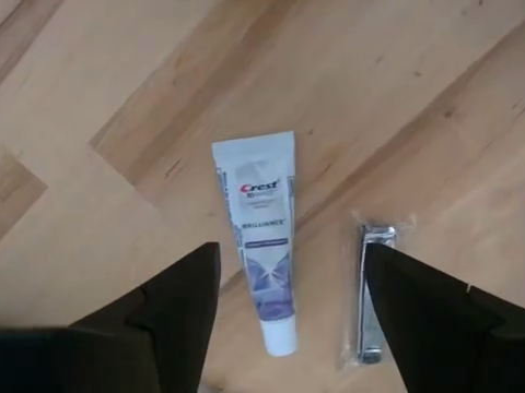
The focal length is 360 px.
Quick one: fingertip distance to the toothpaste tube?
Distance is 37 mm.
